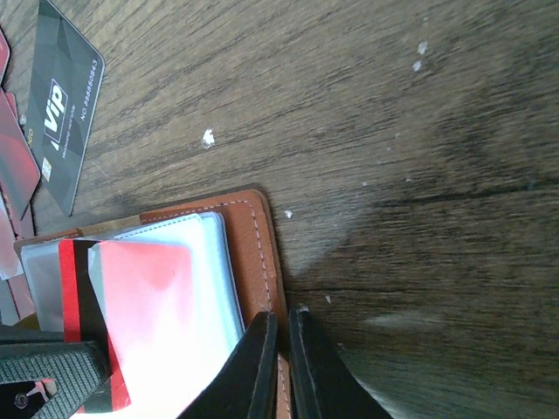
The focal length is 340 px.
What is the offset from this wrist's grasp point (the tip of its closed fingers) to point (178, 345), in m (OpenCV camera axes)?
(-0.035, 0.012, 0.020)

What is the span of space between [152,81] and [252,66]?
0.143ft

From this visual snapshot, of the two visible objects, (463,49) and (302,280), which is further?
(302,280)

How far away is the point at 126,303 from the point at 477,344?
10.9cm

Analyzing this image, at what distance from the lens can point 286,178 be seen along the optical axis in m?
0.091

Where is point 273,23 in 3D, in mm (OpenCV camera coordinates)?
(-1, -46, 84)

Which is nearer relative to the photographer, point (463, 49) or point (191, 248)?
point (463, 49)

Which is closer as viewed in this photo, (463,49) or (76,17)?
(463,49)

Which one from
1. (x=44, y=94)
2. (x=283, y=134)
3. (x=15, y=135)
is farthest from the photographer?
(x=15, y=135)

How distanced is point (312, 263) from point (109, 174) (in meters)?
0.097

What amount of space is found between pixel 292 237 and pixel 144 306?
0.063m

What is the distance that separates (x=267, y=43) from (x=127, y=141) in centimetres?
7.1

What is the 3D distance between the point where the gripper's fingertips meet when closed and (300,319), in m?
0.012

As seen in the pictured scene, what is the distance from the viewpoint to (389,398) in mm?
85

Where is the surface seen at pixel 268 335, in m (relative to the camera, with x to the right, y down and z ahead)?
(-0.002, 0.029, 0.079)

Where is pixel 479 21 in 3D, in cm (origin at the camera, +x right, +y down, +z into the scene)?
(3.6, -3.4, 6.0)

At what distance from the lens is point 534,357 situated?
65 millimetres

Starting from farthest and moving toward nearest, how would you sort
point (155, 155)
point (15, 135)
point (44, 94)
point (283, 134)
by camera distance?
point (15, 135) > point (44, 94) > point (155, 155) > point (283, 134)

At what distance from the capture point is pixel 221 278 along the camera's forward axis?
101 mm

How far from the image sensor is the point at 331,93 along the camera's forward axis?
79 mm

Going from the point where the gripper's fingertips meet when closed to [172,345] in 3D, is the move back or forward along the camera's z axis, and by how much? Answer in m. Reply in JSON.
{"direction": "forward", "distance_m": 0.021}

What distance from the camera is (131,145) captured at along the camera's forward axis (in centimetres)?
12.8

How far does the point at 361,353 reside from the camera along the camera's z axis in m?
0.088

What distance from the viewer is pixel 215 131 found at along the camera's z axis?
102 millimetres

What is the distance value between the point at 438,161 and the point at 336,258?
0.033 meters

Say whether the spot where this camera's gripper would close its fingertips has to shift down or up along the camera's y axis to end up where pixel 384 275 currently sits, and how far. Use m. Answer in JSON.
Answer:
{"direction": "up", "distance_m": 0.019}

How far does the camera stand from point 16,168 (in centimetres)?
19.5
